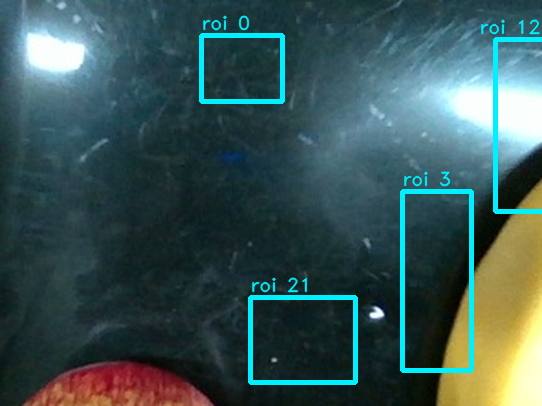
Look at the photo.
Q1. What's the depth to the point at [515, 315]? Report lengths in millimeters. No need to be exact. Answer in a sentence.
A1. Measured from the camera, the point at [515, 315] is 173 millimetres away.

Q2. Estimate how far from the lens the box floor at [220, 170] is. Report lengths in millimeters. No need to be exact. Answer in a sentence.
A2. From the viewpoint of this photo, the box floor at [220, 170] is 206 millimetres away.

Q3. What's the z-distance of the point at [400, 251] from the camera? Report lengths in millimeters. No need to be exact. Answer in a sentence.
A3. Along the camera's viewing axis, the point at [400, 251] is 208 millimetres out.

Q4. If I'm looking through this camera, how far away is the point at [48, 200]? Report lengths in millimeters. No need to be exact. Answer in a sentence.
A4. The point at [48, 200] has a depth from the camera of 205 millimetres.

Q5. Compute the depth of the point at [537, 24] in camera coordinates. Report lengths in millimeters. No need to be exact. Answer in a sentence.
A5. The distance between the lens and the point at [537, 24] is 204 millimetres.

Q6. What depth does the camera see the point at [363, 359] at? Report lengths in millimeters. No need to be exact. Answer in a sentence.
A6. The point at [363, 359] appears at a camera distance of 210 millimetres.

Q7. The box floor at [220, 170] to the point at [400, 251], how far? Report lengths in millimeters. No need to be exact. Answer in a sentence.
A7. The box floor at [220, 170] and the point at [400, 251] sit about 56 millimetres from each other.

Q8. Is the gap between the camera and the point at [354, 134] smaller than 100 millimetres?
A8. No

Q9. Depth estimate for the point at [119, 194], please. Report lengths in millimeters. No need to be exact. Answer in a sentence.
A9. In camera coordinates, the point at [119, 194] has a depth of 205 millimetres.

